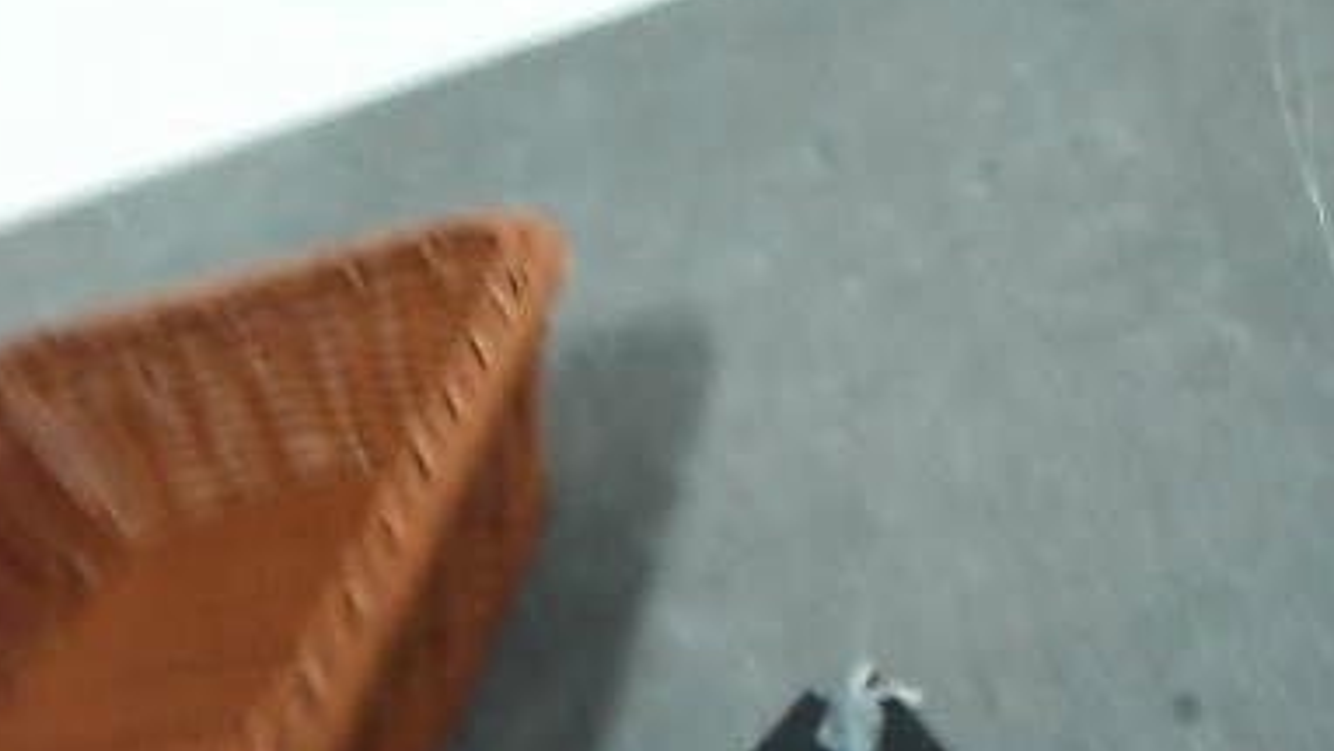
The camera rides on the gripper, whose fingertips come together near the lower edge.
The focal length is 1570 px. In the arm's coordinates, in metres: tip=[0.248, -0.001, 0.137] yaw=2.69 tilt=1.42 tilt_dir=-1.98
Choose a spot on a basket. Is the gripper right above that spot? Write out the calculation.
Basket: pixel (141, 602)
Where the gripper would land: below the image
Offset right in the image ≈ -0.228 m
Offset up in the image ≈ 0.234 m
Image right, in the arm's axes = (cos(yaw), sin(yaw)) = (cos(2.69), sin(2.69)) = (-0.900, 0.436)
Image up, in the arm's axes = (-sin(yaw), cos(yaw)) = (-0.436, -0.900)
Move = offset right × image right + offset up × image up = -0.228 × (-0.900, 0.436) + 0.234 × (-0.436, -0.900) = (0.103, -0.310) m
Goal = tip + move = (0.248, -0.001) + (0.103, -0.310) = (0.351, -0.311) m
Length of the move = √(0.103² + (-0.310)²) = 0.327 m
Lined up (within 0.02 m)? 0.327 ≥ 0.02, so no
